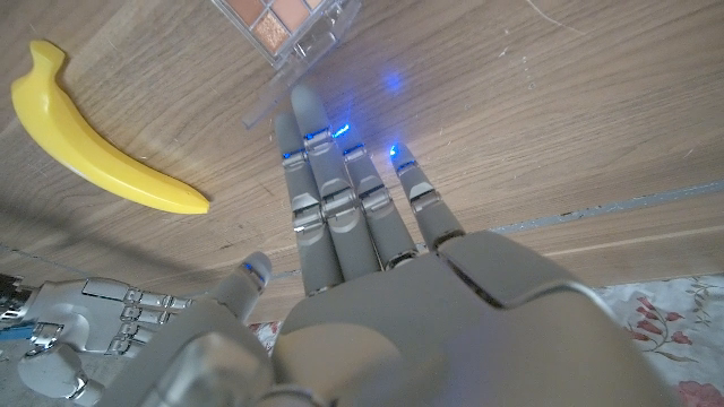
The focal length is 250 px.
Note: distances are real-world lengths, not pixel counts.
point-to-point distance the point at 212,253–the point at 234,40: 35.1 centimetres
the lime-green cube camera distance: No lime-green cube in this image
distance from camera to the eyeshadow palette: 15.9 centimetres
